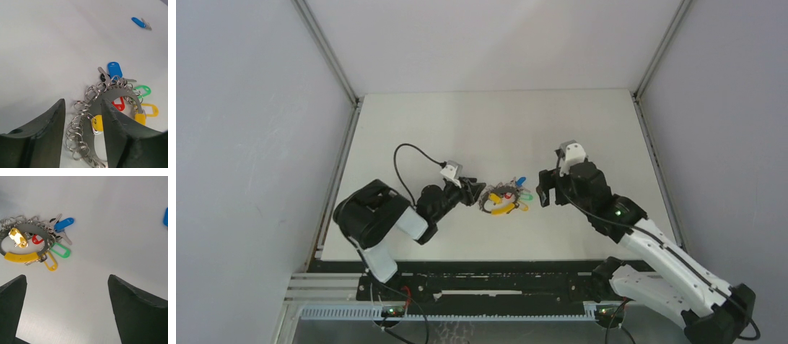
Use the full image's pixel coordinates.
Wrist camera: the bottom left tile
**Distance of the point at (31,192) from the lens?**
35.1 cm

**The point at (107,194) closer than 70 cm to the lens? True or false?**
true

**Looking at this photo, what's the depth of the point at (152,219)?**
34.4 cm

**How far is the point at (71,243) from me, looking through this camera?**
33.2 cm

